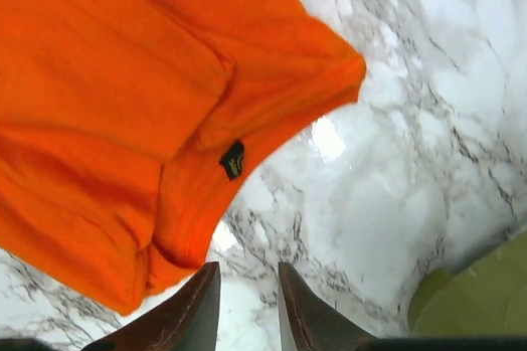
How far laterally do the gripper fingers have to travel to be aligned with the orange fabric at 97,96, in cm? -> Close to 7.9 centimeters left.
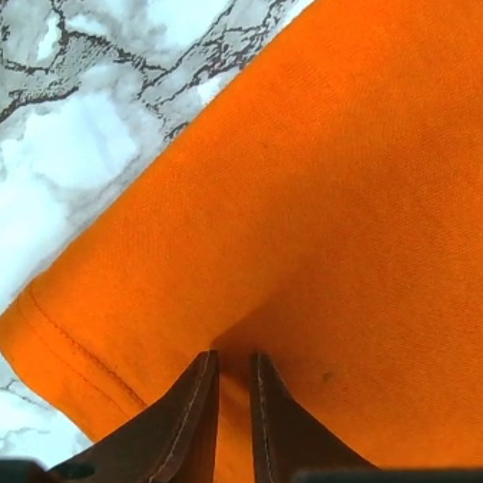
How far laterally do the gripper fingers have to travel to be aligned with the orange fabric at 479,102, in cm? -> Close to 5.0 centimeters right.
